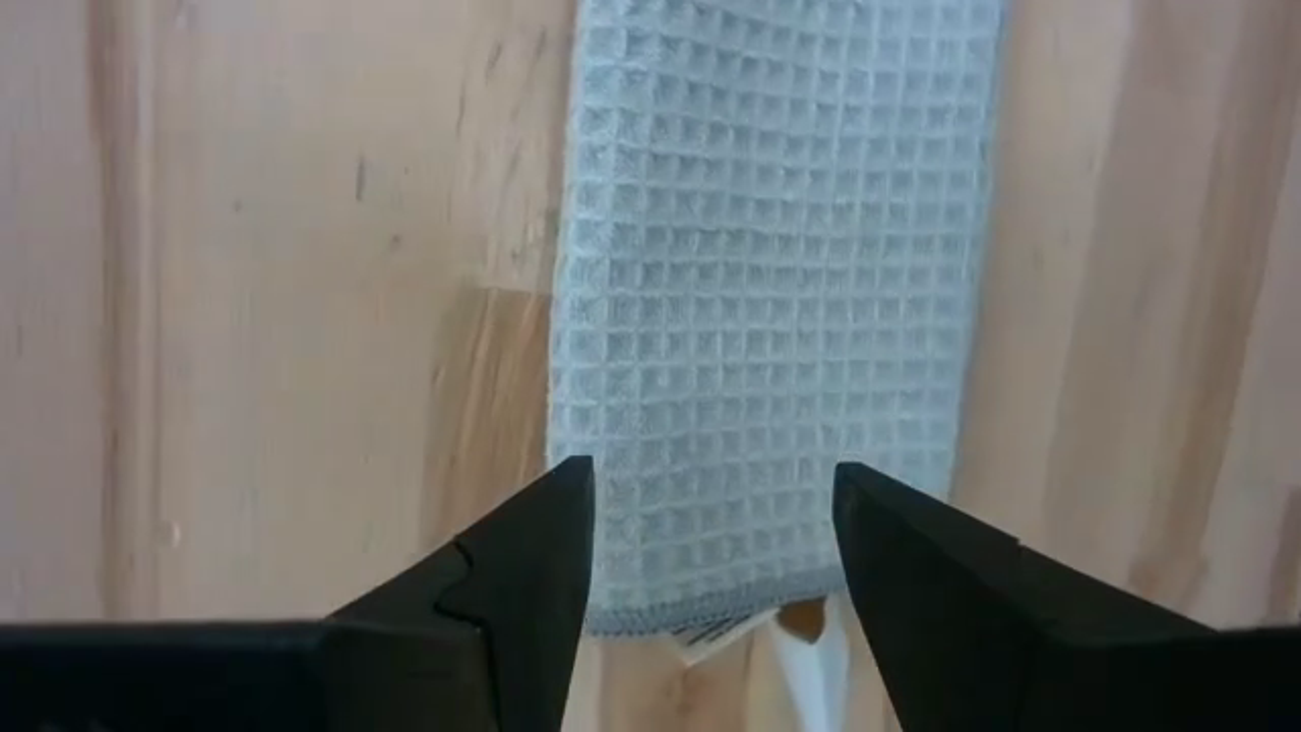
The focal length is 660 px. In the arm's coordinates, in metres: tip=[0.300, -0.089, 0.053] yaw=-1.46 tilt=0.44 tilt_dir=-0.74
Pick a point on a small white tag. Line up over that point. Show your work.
Small white tag: pixel (814, 678)
Spot straight below the gripper: (664, 458)
Error right in the picture ≈ 0.053 m
Error up in the picture ≈ -0.070 m
Picture right, in the arm's axes = (cos(yaw), sin(yaw)) = (cos(-1.46), sin(-1.46)) = (0.111, -0.994)
Picture up, in the arm's axes = (-sin(yaw), cos(yaw)) = (0.994, 0.111)
Move = error right * picture right + error up * picture up = 0.053 * (0.111, -0.994) + (-0.070) * (0.994, 0.111) = (-0.064, -0.060) m
Target = tip + move = (0.300, -0.089) + (-0.064, -0.060) = (0.236, -0.149) m
Distance to move = sqrt((-0.064)^2 + (-0.060)^2) = 0.088 m
Lined up before moving (within 0.02 m)? 0.088 >= 0.02, so no
